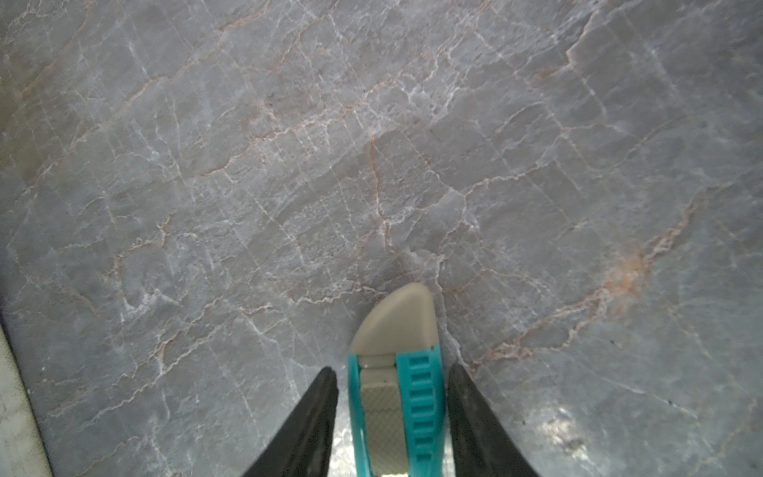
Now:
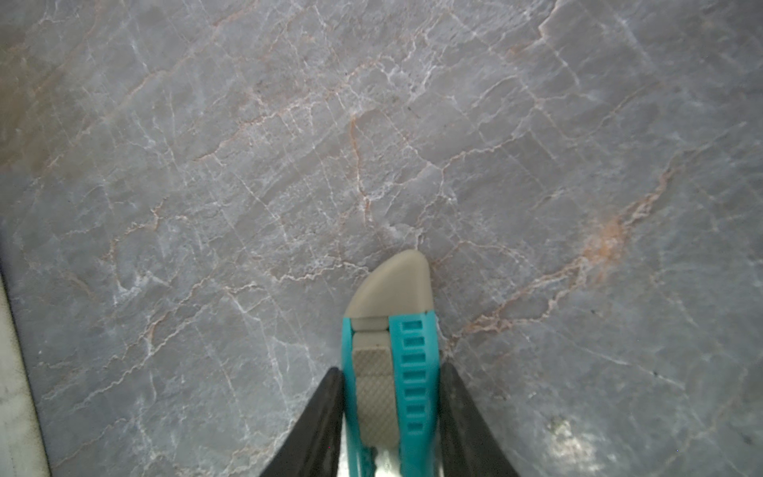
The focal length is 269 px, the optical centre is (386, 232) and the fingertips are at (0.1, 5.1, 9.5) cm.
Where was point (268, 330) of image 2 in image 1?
[285, 352]
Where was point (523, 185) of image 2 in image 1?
[547, 215]
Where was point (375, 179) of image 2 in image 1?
[395, 202]
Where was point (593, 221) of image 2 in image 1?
[616, 253]
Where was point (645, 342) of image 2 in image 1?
[662, 372]
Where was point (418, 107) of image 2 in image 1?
[440, 129]
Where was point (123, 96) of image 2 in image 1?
[121, 102]
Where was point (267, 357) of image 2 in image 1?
[285, 379]
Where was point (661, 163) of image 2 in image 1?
[684, 199]
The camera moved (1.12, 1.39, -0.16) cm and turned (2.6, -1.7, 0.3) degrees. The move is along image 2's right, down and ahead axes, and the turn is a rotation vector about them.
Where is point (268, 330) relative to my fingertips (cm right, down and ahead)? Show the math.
Match in image 1: (285, 352)
Lens distortion: small
Corrected for the turn = (285, 352) rotated by (-2.6, 1.7, -0.3) degrees = (293, 366)
Shift in y = 366 - 330 = 36 px
Pixels from centre = 366 - 232 = 134 px
Depth = (focal length * move down - pixels from centre * move ahead) / shift = (269 * 1.39 - 134 * (-0.16)) / 36 = (373.91 - (-21.44)) / 36 = 395.35 / 36 = 11.0 cm
Right of the camera ~ -4.9 cm
Down from the camera ~ 3.8 cm
From the fingertips = (right, down, depth) - fingertips = (-4.9, 3.8, 11.0) - (0.1, 5.1, 9.5) = (-5.0, -1.3, 1.5) cm
Between the fingers? no
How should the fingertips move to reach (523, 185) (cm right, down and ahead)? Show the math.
Match in image 1: (547, 215)
Lens distortion: small
Corrected for the turn = (547, 215) rotated by (-2.6, 1.7, -0.3) degrees = (558, 226)
Shift in y = 226 - 185 = 41 px
Pixels from centre = 226 - 232 = -6 px
Depth = (focal length * move down - pixels from centre * move ahead) / shift = (269 * 1.39 - (-6) * (-0.16)) / 41 = (373.91 - 0.96) / 41 = 372.95 / 41 = 9.1 cm
Right of the camera = (x - centre x) * depth / focal length = (523 - 386) * 9.1 / 269 = 4.6 cm
Down from the camera = (y - centre y) * depth / focal length = (185 - 232) * 9.1 / 269 = -1.6 cm
From the fingertips = (right, down, depth) - fingertips = (4.6, -1.6, 9.1) - (0.1, 5.1, 9.5) = (4.5, -6.7, -0.4) cm
Between the fingers? no
